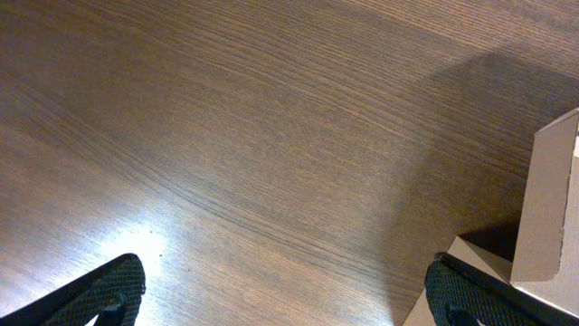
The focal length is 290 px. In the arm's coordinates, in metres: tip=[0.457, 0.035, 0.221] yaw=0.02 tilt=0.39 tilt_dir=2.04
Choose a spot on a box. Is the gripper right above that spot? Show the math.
Box: at (545, 263)
Spot straight below the gripper: (326, 172)
Error right in the image ≈ 0.149 m
Error up in the image ≈ -0.039 m
Image right, in the arm's axes = (cos(yaw), sin(yaw)) = (cos(0.02), sin(0.02)) = (1.000, 0.020)
Image up, in the arm's axes = (-sin(yaw), cos(yaw)) = (-0.020, 1.000)
Move = error right × image right + error up × image up = 0.149 × (1.000, 0.020) + (-0.039) × (-0.020, 1.000) = (0.150, -0.036) m
Goal = tip + move = (0.457, 0.035) + (0.150, -0.036) = (0.607, -0.001) m
Distance to move = √(0.150² + (-0.036)²) = 0.154 m
Lined up (within 0.02 m)? 0.154 ≥ 0.02, so no
